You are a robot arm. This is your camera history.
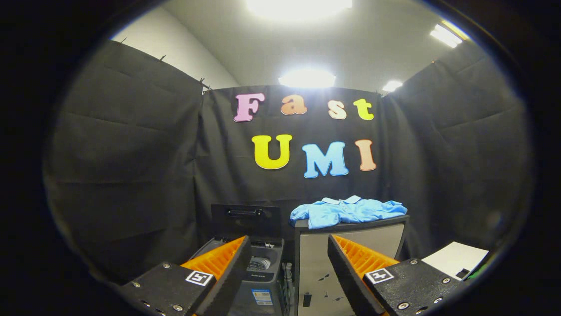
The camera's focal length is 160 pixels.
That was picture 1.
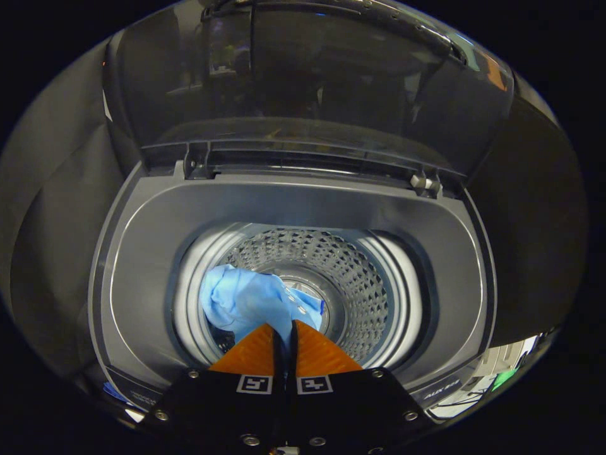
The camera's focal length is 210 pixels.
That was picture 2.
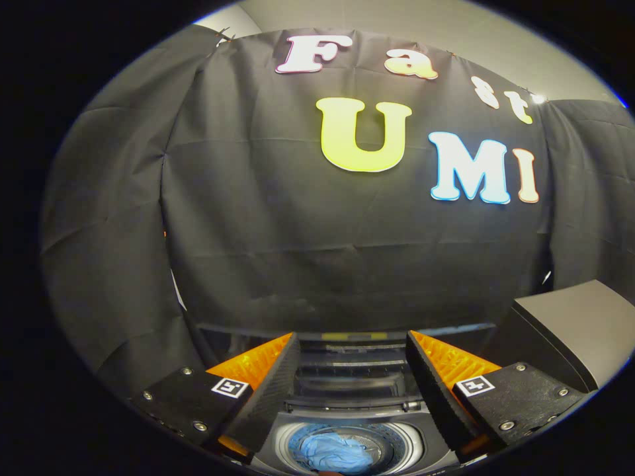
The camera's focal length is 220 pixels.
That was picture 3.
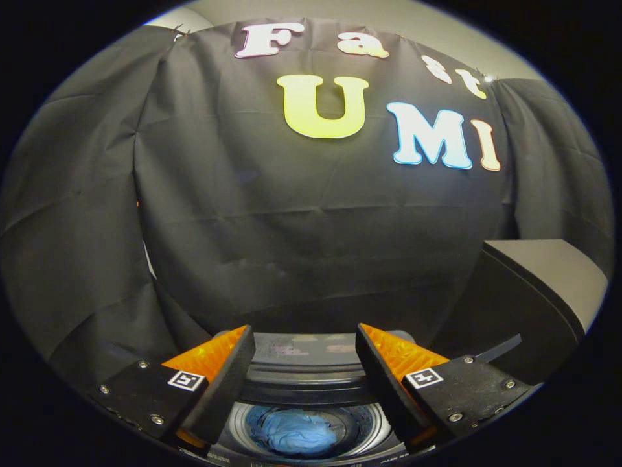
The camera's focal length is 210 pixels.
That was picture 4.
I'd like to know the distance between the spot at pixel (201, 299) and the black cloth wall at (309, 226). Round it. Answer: about 48 centimeters
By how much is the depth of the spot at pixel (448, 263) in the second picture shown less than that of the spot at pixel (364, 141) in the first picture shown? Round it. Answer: 110 centimeters
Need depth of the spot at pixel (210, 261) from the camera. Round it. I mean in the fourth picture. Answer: about 62 centimeters
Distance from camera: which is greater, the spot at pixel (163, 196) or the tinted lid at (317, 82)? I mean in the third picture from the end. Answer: the spot at pixel (163, 196)
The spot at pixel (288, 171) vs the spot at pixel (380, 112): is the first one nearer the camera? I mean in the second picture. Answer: nope
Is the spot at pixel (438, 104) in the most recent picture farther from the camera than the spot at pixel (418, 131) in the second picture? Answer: yep
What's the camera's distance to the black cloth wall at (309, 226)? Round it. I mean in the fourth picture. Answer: about 70 centimeters
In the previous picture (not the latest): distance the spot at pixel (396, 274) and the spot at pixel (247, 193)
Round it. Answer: about 57 centimeters
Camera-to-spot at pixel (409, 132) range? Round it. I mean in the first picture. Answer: about 105 centimeters
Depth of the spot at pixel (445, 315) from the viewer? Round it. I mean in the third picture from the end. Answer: about 16 centimeters
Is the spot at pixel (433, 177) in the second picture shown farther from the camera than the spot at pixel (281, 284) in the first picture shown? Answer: nope
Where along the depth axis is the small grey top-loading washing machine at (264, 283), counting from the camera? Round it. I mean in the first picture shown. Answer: about 37 centimeters
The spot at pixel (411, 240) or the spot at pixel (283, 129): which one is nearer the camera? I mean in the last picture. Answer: the spot at pixel (283, 129)
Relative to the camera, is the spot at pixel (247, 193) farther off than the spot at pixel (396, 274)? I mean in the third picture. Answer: nope
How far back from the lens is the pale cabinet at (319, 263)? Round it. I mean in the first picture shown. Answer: about 40 centimeters
